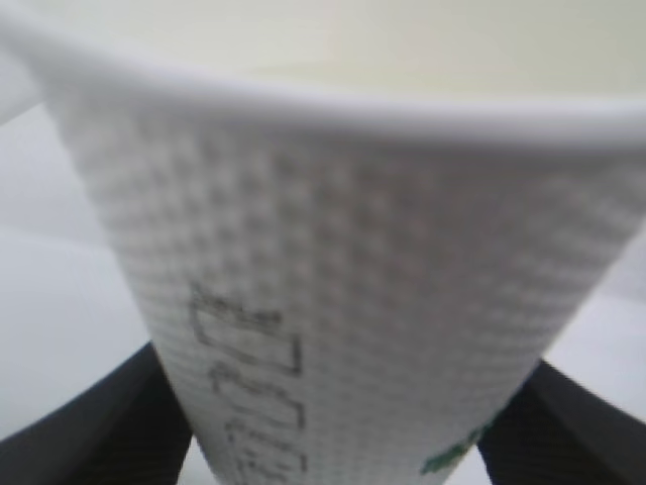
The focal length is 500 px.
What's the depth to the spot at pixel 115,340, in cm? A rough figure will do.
28 cm
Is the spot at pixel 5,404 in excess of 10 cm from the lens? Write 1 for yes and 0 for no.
1
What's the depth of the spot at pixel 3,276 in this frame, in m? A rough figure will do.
0.32 m
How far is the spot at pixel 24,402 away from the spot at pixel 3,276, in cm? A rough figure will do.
10 cm
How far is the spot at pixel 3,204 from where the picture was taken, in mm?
377 mm
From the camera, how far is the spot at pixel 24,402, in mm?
249 mm
